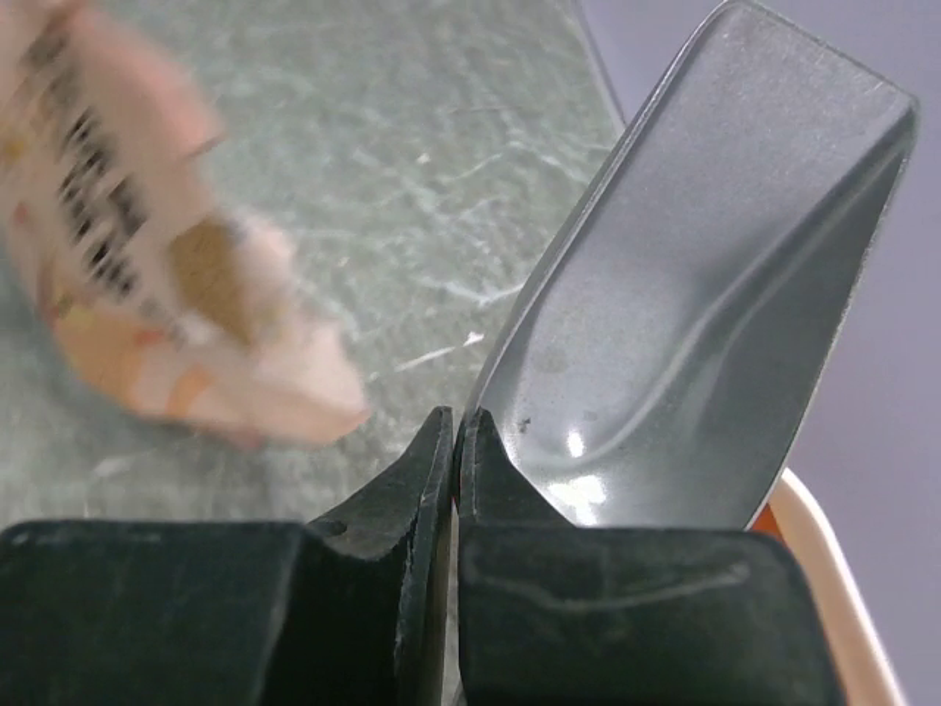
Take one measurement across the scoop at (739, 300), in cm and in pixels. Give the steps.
True size ≈ 7.3 cm
Opposite edges: (571, 216), (831, 347)
Size in the image = √((831 - 571)² + (347 - 216)²) = 291 px
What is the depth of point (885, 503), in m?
0.60
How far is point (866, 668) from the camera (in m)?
0.50
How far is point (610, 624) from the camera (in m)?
0.03
